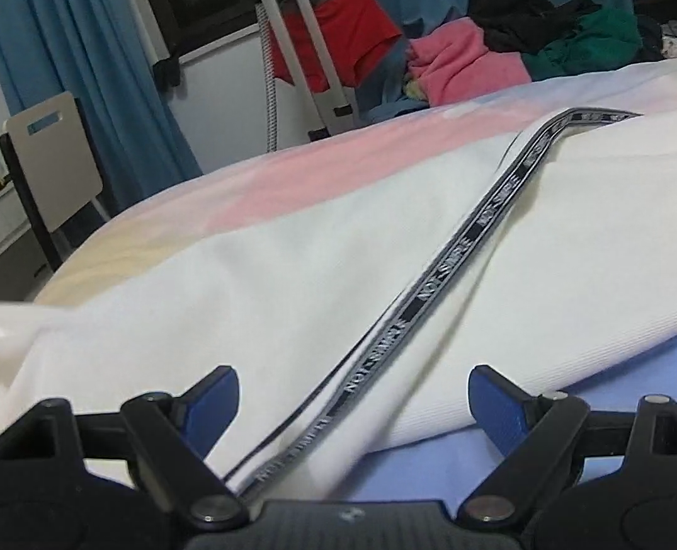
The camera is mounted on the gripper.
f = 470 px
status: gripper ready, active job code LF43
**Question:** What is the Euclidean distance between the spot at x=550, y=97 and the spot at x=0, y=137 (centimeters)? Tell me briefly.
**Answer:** Approximately 131.3 centimetres.

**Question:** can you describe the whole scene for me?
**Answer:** a white cloth with a dark strip of repeated lettering is spread over a soft, pastel-coloured surface, with two gripper fingers in the foreground. behind it there's a heap of colourful clothes, some metal poles and a ribbed hose. a chair and a long curtain are off to the left.

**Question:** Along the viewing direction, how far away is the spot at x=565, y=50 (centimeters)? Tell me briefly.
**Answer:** Roughly 89.5 centimetres.

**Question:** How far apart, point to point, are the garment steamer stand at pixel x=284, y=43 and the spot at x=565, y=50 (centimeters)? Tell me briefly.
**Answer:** About 65.2 centimetres.

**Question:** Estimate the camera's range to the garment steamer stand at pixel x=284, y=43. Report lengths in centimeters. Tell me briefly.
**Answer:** Estimated at 99.3 centimetres.

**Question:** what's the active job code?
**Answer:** LF43

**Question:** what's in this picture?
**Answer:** a robot gripper is in front of a white piece of fabric with a dark lettered strip, lying on a bed-like surface with clothes piled behind it.

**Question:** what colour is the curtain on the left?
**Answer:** it's blue.

